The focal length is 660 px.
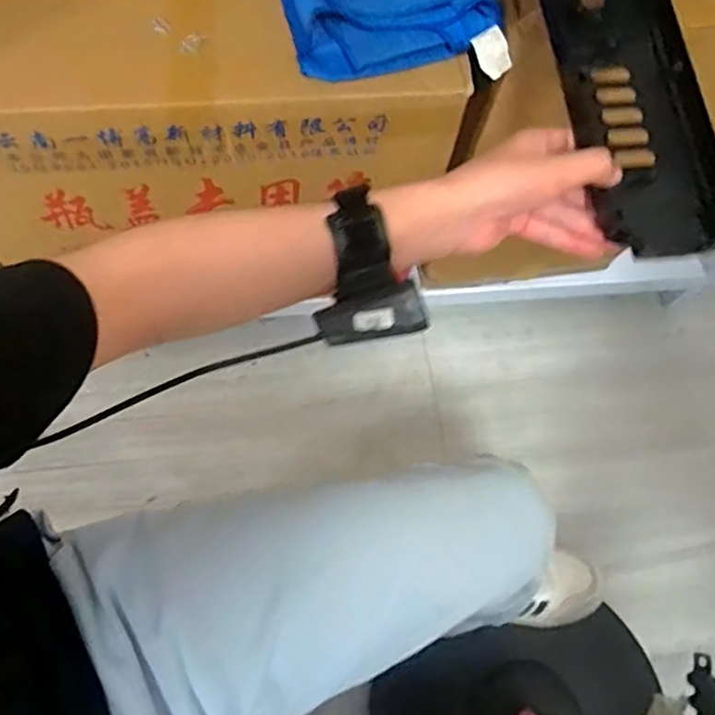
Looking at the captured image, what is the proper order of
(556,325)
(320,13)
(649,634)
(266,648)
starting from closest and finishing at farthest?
1. (266,648)
2. (320,13)
3. (649,634)
4. (556,325)

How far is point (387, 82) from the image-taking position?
0.639 m

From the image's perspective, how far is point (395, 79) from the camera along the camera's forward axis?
64.1cm

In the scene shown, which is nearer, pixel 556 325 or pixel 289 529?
pixel 289 529

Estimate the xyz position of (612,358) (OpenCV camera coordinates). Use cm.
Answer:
(47.5, -0.2, 126.8)

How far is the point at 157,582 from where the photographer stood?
47.3 cm

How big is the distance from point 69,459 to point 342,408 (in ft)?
1.489

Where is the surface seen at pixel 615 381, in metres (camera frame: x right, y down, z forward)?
(0.471, 0.040, 1.248)

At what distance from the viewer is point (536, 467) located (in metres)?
1.156

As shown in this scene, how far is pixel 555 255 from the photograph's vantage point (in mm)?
1060

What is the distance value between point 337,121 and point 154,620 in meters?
0.482

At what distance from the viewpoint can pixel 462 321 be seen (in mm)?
1230

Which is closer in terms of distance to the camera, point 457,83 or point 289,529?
point 289,529

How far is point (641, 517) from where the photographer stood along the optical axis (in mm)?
1175

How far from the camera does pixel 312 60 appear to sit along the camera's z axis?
62.5 centimetres

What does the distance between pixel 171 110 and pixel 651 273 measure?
868 mm

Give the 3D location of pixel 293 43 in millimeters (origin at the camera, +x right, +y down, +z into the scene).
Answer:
(-63, -311, 621)

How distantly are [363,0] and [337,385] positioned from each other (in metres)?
0.704

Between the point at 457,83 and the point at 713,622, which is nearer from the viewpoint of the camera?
the point at 457,83

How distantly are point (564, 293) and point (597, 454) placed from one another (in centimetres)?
28.5

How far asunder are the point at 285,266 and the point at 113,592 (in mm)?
260

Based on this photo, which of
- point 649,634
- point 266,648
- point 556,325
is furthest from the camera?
point 556,325

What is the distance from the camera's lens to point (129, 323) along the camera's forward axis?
379 mm
